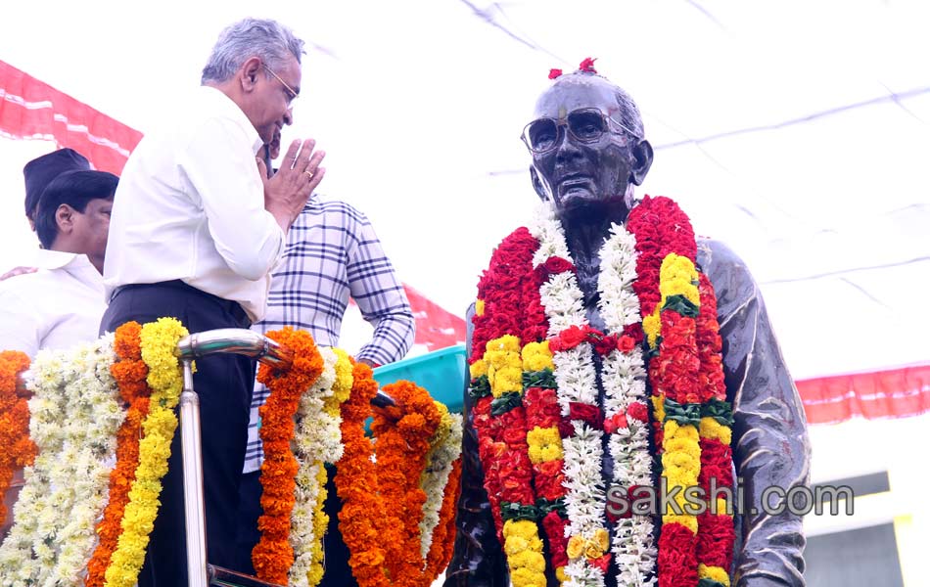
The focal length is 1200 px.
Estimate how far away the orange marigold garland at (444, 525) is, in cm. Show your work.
Edges: (459, 459), (430, 586)
Actual span ≈ 37.4 cm
Span in pixels = √((459 - 430)² + (586 - 459)²) = 130 px
Distance from the camera = focal length · actual span / span in pixels = 1200 · 37.4 / 130 = 345.2 cm
